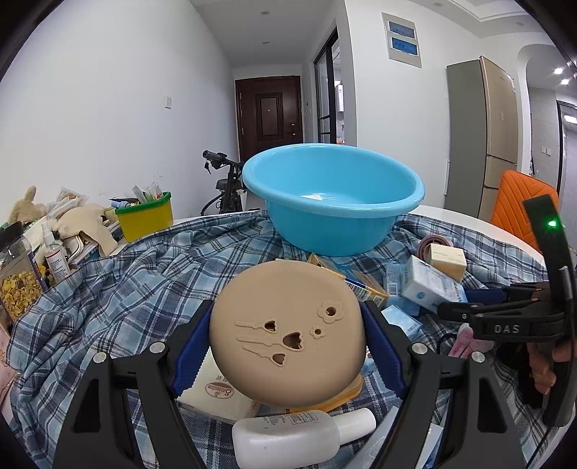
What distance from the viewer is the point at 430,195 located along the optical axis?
1.724 meters

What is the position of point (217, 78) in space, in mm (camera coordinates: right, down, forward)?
(-887, -2070, 2111)

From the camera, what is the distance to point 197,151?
5.538 feet

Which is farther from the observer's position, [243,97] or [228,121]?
[243,97]

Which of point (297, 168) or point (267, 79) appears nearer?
point (297, 168)

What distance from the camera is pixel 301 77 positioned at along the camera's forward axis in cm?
322.5

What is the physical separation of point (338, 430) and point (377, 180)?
0.463m

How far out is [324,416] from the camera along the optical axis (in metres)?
0.108

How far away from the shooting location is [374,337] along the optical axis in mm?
87

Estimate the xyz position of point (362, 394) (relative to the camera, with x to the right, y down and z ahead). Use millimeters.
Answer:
(62, 126, 147)

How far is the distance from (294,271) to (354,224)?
19.4 cm

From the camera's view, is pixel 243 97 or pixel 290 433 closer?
pixel 290 433

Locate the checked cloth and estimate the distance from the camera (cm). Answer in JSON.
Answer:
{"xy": [126, 281], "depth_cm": 23.7}

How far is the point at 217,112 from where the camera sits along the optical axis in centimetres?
228.1

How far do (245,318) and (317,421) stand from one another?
0.085m

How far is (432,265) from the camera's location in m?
0.240

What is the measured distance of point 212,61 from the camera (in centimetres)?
181.4

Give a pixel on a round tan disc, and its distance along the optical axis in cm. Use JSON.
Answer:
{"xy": [286, 336], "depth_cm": 8.9}

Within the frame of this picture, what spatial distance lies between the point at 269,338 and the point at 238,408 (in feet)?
0.295

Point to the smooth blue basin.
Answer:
(331, 202)
